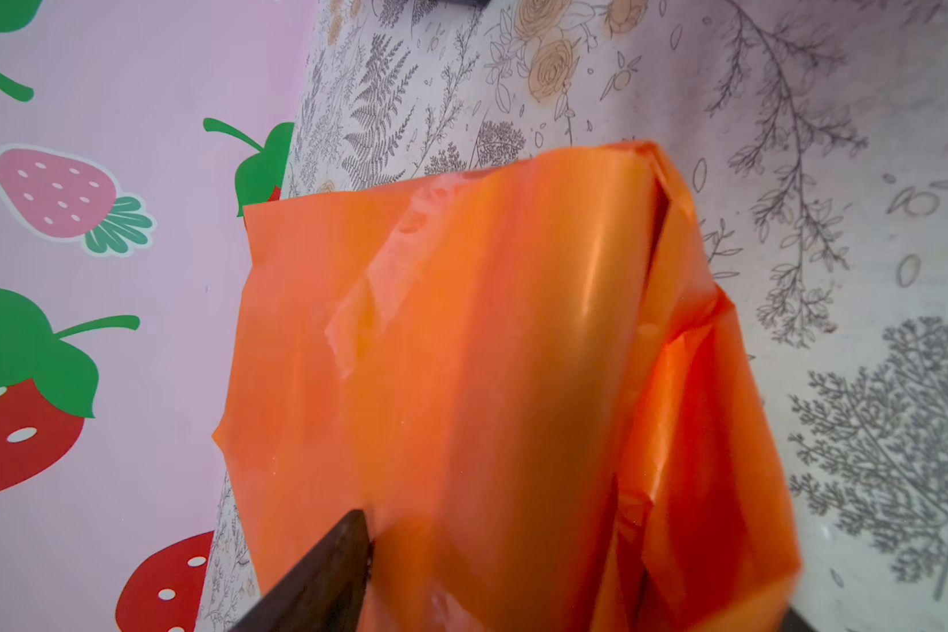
How big is the sideways gap from the hand to the floral table covering at (860, 93), and which way? Right 9.2 centimetres.
Approach-axis distance from fingertips to the floral table covering at (860, 93), please. Roughly 5.8 centimetres.
